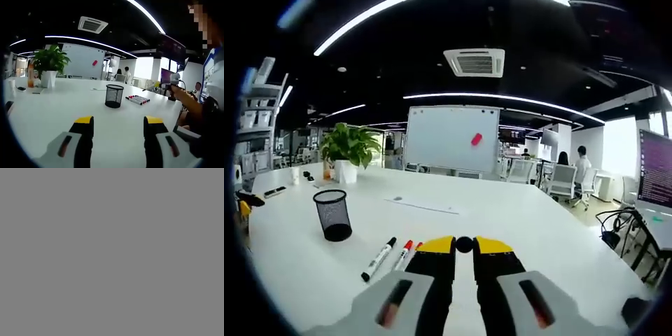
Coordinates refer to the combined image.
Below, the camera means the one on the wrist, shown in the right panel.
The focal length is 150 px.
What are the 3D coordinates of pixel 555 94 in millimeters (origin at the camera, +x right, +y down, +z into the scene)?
(2569, -2022, 2837)

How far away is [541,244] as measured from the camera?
0.946ft

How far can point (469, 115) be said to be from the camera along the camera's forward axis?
126.7cm

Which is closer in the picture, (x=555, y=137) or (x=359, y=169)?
(x=359, y=169)

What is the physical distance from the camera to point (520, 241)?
1.020 ft

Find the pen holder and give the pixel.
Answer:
(333, 214)

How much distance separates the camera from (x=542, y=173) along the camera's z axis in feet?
10.312

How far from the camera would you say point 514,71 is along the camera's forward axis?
7.844 ft

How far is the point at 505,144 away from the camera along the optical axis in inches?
133.49

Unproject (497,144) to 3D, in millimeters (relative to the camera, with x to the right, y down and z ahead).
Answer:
(342, -232, 1239)

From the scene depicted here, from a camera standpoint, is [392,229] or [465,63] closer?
[392,229]

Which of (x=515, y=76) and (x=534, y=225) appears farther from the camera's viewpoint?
(x=515, y=76)

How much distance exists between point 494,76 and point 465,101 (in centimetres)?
220.9

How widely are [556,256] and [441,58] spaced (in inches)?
117.43

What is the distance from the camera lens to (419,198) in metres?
0.563

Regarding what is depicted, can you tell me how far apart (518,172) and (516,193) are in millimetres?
1872

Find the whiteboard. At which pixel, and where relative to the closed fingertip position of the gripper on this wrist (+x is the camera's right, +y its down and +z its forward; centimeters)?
[451, 139], offset (-6.7, -34.4, 119.6)

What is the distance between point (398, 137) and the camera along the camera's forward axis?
17.284 feet

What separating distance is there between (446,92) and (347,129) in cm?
372.0
